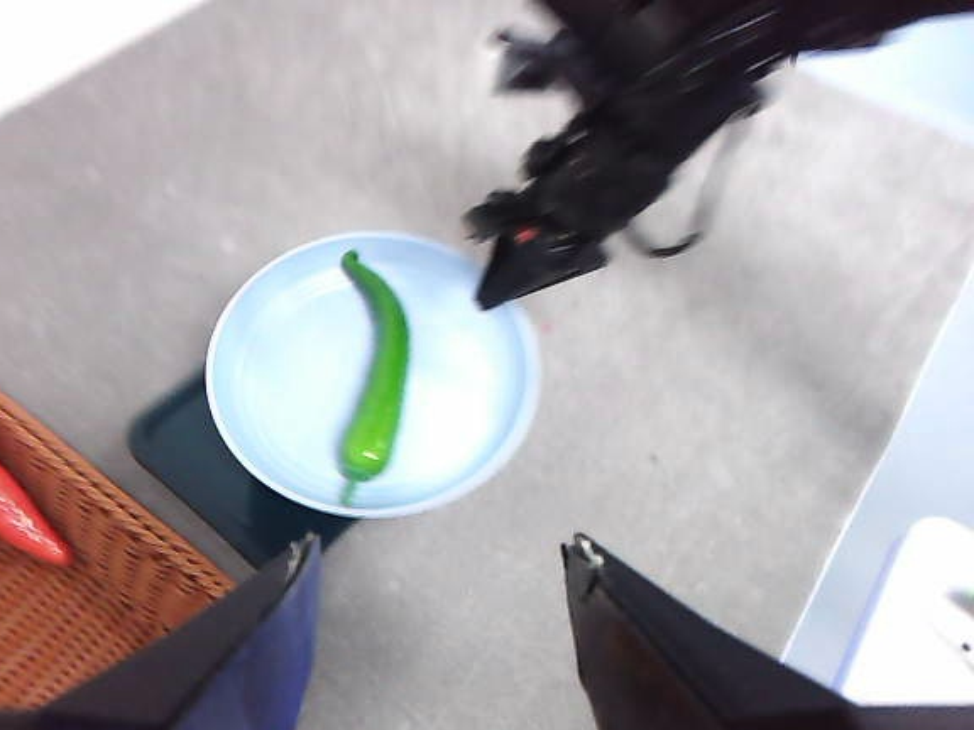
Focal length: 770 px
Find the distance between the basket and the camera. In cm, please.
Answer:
46.0 centimetres
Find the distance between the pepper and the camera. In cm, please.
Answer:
44.8 centimetres
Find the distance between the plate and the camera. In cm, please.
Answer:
46.1 centimetres
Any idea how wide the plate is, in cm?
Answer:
18.3 centimetres
